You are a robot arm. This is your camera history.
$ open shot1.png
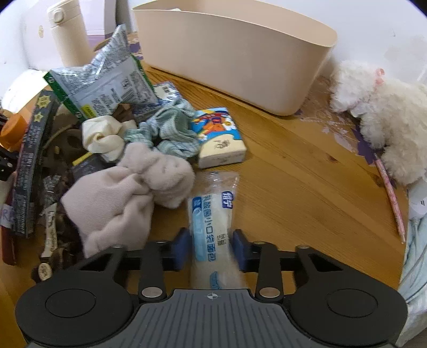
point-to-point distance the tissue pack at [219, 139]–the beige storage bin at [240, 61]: 0.091 m
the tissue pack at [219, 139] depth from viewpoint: 0.179 m
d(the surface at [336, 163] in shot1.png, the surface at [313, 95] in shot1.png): 0.124 m
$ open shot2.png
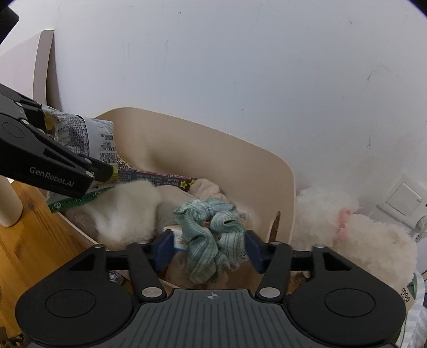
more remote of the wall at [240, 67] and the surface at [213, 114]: The surface at [213, 114]
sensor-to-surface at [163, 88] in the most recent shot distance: 0.259 m
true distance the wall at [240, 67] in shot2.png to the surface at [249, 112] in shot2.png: 0.064 m
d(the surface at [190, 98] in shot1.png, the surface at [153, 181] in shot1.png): 0.145 m
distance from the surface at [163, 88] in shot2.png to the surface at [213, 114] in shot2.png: 0.085 m
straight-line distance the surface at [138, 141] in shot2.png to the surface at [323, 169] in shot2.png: 0.277 m
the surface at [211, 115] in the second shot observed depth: 0.268 m
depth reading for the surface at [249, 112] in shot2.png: 0.251 m
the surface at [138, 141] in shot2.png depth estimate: 0.273 m
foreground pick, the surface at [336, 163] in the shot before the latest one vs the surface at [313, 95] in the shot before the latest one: The surface at [336, 163] in the shot before the latest one
